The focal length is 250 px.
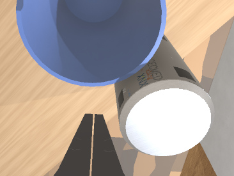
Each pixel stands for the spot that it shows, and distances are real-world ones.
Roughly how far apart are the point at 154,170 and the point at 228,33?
0.215 m

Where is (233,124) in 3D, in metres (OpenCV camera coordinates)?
(0.395, 0.123, 0.892)

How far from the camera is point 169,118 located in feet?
0.565

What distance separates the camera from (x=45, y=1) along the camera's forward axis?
0.186m

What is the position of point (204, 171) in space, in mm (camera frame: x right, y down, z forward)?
(452, 431, 1364)

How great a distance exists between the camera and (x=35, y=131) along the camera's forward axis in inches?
12.78

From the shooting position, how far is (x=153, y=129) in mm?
176

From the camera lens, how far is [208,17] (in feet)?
0.864

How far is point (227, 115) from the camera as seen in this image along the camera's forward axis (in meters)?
0.930

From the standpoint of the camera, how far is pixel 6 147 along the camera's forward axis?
0.336 m

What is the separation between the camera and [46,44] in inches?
7.00

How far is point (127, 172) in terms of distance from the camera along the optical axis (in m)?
0.377

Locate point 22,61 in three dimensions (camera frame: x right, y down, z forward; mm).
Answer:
(-106, -29, 274)
